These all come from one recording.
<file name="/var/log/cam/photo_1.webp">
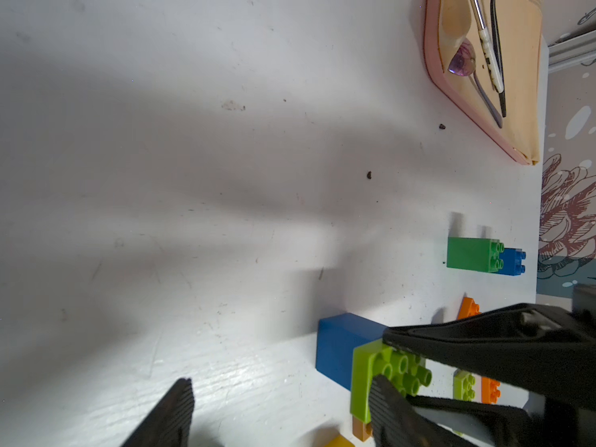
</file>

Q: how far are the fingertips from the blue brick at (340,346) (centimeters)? 7.9
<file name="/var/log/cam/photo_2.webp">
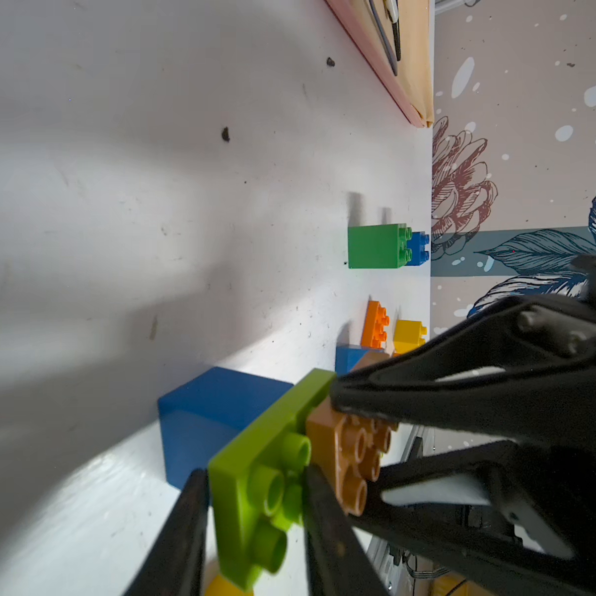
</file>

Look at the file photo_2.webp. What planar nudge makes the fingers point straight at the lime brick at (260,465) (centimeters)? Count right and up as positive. (0.2, 1.4)
